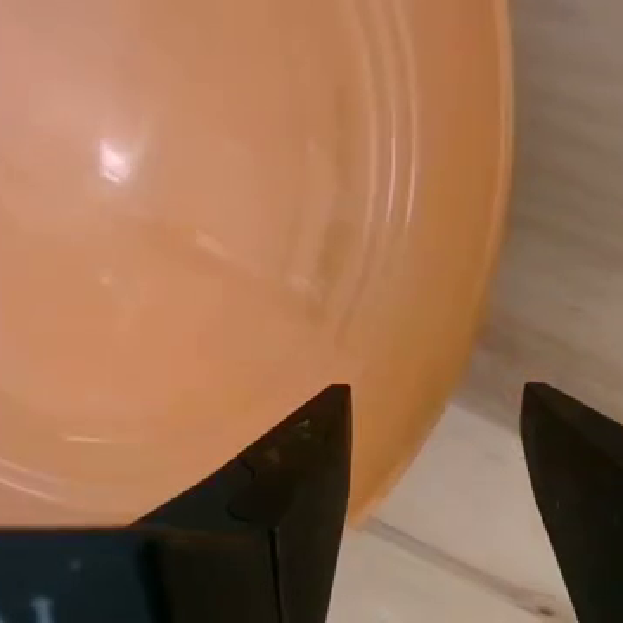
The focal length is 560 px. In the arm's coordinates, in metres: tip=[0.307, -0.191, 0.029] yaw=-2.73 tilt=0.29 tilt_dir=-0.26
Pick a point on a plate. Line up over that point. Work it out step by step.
Plate: at (147, 225)
Where the gripper would land: (467, 365)
Gap right in the picture ≈ -0.092 m
Gap up in the picture ≈ 0.037 m
Picture right, in the arm's axes = (cos(yaw), sin(yaw)) = (cos(-2.73), sin(-2.73)) = (-0.916, -0.400)
Picture up, in the arm's axes = (-sin(yaw), cos(yaw)) = (0.400, -0.916)
Move = gap right * picture right + gap up * picture up = -0.092 * (-0.916, -0.400) + 0.037 * (0.400, -0.916) = (0.099, 0.003) m
New position = tip + move = (0.307, -0.191) + (0.099, 0.003) = (0.406, -0.188) m
Distance to move = sqrt(0.099^2 + 0.003^2) = 0.099 m
Lined up before moving (within 0.02 m)? 0.099 >= 0.02, so no
